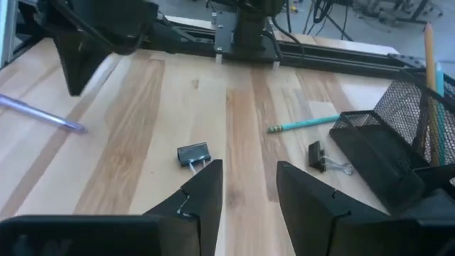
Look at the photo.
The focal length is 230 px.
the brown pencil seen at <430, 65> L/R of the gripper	Right
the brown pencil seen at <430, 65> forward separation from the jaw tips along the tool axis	17.8 centimeters
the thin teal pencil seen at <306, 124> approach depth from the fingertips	21.1 centimeters
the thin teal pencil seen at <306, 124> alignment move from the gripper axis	Right: 9.7 centimeters / down: 5.1 centimeters
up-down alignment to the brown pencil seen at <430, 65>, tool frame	Up: 3.3 centimeters
